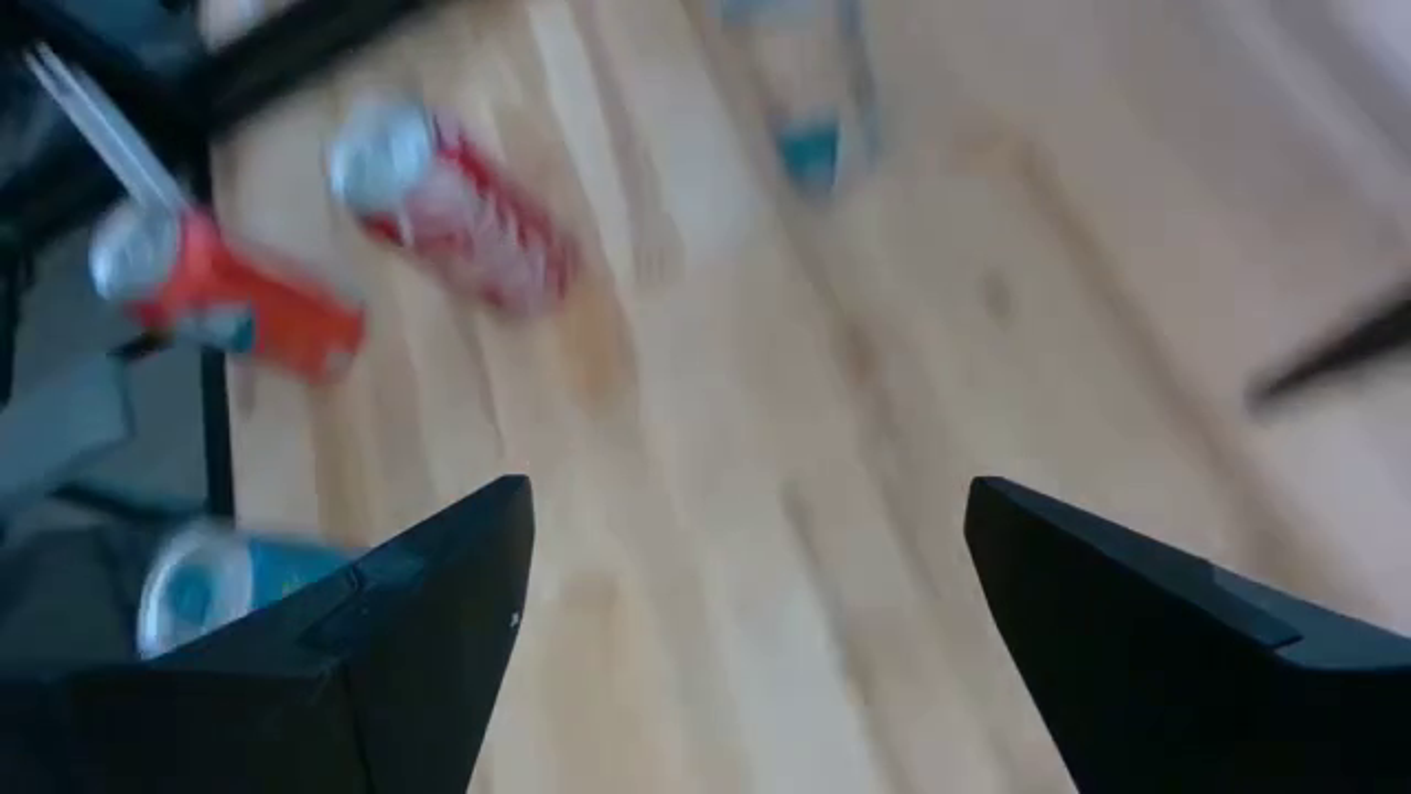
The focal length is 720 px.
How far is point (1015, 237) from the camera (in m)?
0.33
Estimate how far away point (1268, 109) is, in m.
0.31
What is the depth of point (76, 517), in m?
0.47
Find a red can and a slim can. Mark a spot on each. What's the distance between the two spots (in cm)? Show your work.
Red can: at (437, 201), depth ≈ 30.3 cm
Slim can: at (223, 572), depth ≈ 25.5 cm
Difference across the image ≈ 15.7 cm
Depth difference = 30.3 - 25.5 = 4.8 cm
Total distance = √(difference across the image² + depth difference²) = √(15.7² + 4.8²) = 16.4 cm
